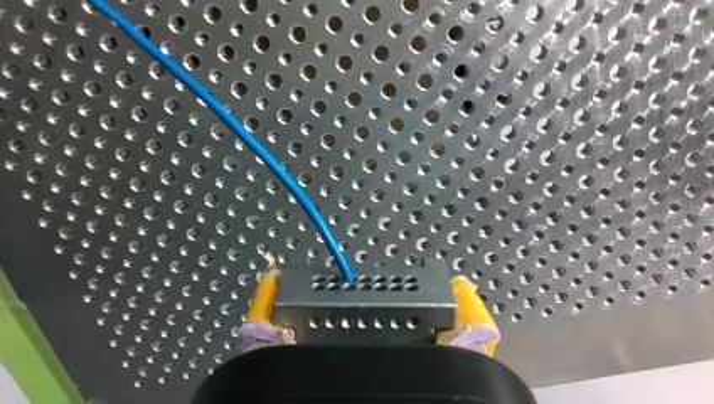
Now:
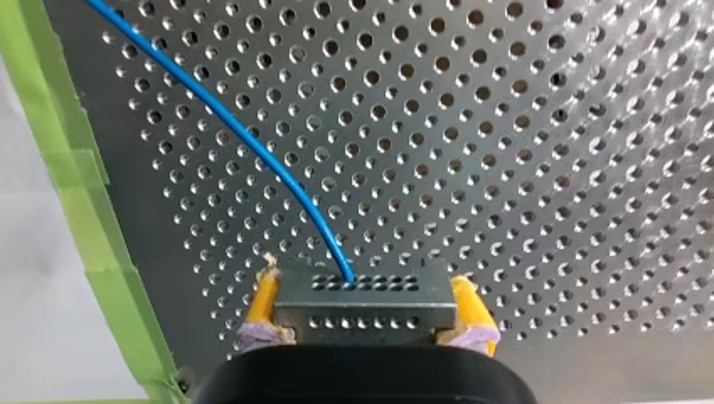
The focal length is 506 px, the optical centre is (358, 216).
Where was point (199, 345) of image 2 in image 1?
[104, 377]
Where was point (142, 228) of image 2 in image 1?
[23, 261]
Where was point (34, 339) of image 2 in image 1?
out of view
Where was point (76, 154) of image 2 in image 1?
out of view
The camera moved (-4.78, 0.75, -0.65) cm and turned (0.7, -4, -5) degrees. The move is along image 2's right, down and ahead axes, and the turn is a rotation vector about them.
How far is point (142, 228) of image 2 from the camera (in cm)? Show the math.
In image 1: (23, 261)
Lens distortion: small
Without the rotation = (23, 261) rotated by (-0.7, 4, 5) degrees = (69, 239)
Disparity in x = 69 − 142 = -73 px
Pixels from centre = 69 − 358 = -289 px
Depth = (focal length × move right − pixels from centre × move ahead) / disparity = (506 × (-4.78) − (-289) × (-0.65)) / (-73) = (-2418.68 − 187.85) / (-73) = -2606.53 / (-73) = 35.7 cm
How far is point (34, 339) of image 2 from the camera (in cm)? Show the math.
In image 1: out of view, so can't triangulate
Estimated depth ≈ 42.6 cm
